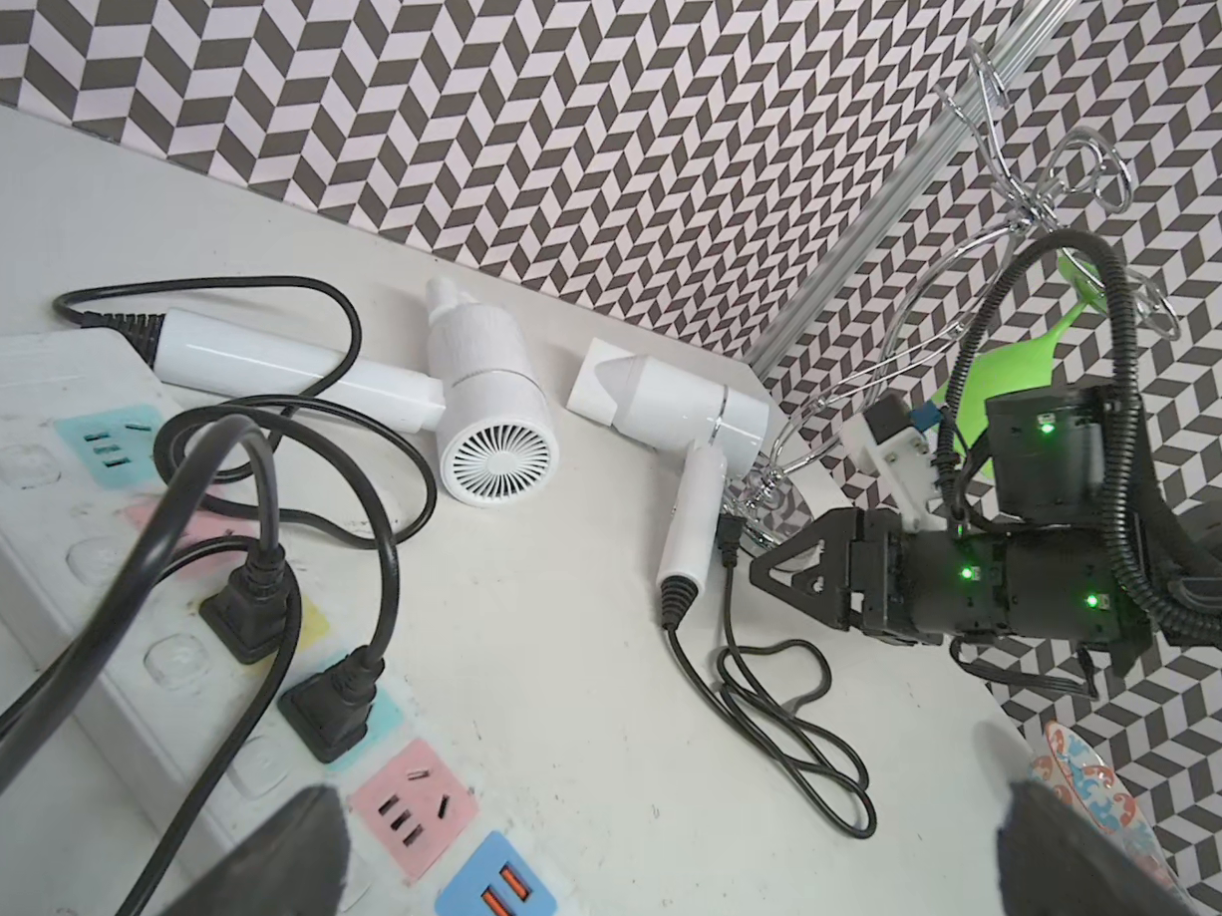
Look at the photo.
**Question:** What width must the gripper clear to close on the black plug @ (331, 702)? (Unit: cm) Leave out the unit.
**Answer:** 3.5

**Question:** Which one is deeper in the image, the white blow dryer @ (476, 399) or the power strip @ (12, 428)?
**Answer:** white blow dryer

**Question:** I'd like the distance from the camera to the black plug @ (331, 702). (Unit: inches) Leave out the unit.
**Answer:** 9.0

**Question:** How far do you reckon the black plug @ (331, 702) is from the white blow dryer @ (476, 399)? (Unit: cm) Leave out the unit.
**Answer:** 18.3

